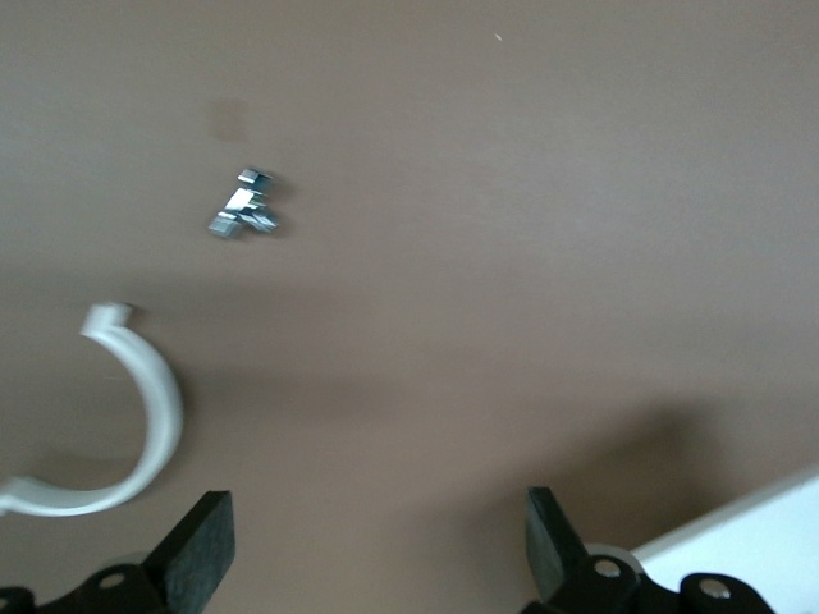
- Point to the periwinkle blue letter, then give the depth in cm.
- I can't find the periwinkle blue letter in this picture.
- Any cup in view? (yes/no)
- No.
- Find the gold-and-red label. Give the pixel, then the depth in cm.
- I don't see a gold-and-red label.
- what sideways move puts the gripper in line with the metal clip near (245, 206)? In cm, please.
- 11.4 cm left.
